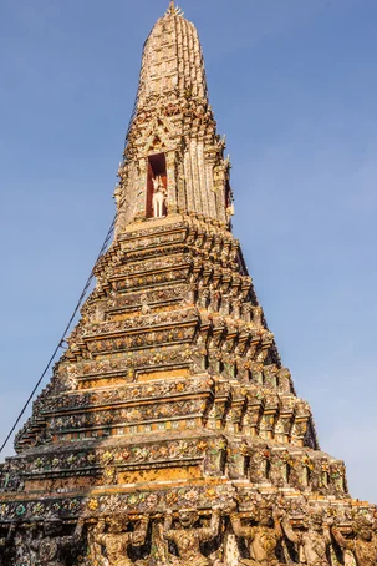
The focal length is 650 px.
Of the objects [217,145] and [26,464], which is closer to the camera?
[26,464]

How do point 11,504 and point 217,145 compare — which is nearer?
point 11,504

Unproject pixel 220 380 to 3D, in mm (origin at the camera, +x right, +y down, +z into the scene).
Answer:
(702, 2124, 14195)

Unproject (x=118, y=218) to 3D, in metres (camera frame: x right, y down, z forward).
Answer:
(-2.43, -2.24, 22.78)

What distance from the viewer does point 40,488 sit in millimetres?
13613

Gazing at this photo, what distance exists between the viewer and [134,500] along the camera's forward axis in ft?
40.0

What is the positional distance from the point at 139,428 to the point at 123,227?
8357 mm

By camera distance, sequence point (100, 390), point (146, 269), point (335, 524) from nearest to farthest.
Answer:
point (335, 524) < point (100, 390) < point (146, 269)

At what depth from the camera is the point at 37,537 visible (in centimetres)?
1241

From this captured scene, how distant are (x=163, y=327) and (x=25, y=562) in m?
6.07

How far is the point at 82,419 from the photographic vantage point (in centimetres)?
1465

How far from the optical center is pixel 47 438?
15.0m

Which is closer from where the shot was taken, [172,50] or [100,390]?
[100,390]

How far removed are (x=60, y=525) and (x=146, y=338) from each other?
199 inches

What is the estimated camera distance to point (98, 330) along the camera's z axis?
16533 millimetres

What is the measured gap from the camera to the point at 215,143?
74.8ft

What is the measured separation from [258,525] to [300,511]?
1.87 m

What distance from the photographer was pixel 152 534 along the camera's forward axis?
38.6 ft

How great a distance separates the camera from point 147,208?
20.9 metres

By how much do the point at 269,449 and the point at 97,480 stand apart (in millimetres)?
3625

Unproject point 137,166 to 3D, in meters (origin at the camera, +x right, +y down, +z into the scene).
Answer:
(-1.70, -3.88, 21.80)

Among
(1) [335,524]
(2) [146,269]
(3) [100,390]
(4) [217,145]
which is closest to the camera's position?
(1) [335,524]

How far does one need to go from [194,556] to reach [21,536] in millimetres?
4154
